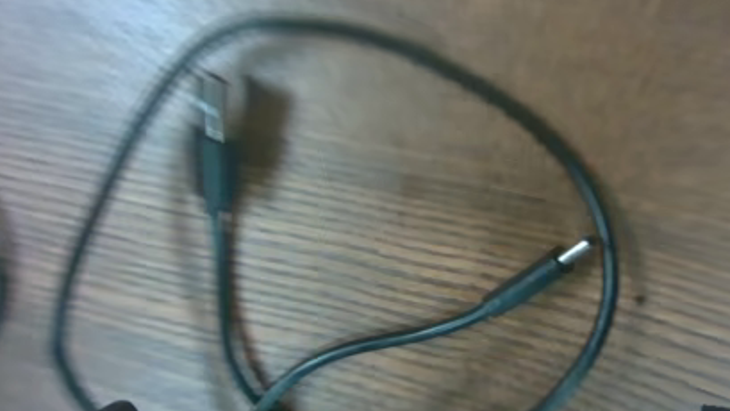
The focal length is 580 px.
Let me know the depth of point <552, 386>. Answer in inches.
Looks like 5.0in.

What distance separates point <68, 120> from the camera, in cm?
Approximately 15.7cm.

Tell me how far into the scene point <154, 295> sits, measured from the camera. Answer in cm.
Looks like 15.8cm.

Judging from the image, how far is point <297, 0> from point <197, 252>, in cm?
6.6cm or so.

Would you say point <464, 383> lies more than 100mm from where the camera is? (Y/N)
Y

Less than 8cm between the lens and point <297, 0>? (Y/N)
N

